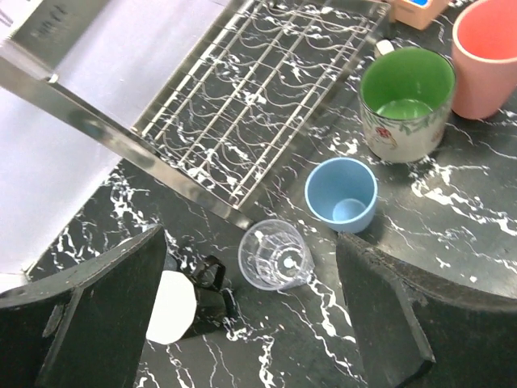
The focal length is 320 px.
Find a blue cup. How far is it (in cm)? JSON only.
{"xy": [342, 189], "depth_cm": 42.4}
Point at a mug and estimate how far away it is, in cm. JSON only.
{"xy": [406, 88], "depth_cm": 43.2}
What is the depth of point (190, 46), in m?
0.648
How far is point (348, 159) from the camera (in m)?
0.357
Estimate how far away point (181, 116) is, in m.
0.635
